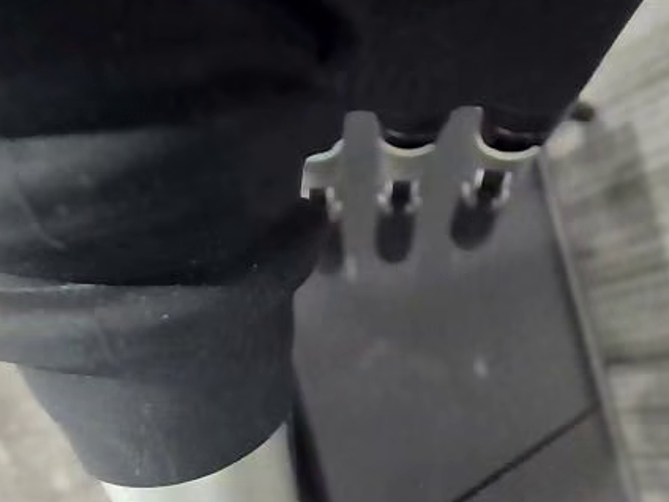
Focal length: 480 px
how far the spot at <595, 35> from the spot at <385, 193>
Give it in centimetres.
About 10.8 cm apart.

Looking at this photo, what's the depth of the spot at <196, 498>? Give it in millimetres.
63 mm or so.

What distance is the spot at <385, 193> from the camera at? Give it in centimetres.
It's 18.7 cm away.

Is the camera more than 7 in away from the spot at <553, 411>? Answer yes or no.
Yes

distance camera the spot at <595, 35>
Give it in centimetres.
Maybe 8.2 cm.

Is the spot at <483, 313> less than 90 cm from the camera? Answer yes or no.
Yes

